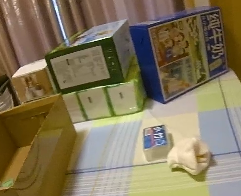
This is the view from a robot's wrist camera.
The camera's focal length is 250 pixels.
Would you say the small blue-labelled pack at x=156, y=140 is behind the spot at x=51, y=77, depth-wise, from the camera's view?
no
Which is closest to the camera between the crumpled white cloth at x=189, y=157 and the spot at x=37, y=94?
the crumpled white cloth at x=189, y=157
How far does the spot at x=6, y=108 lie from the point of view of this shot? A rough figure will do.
1.69 meters
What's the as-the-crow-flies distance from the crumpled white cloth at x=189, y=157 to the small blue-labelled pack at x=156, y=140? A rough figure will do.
0.11 meters
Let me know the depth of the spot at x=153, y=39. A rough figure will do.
0.62 meters
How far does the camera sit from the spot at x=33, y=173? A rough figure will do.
0.40 meters
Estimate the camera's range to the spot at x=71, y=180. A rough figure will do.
0.51 meters
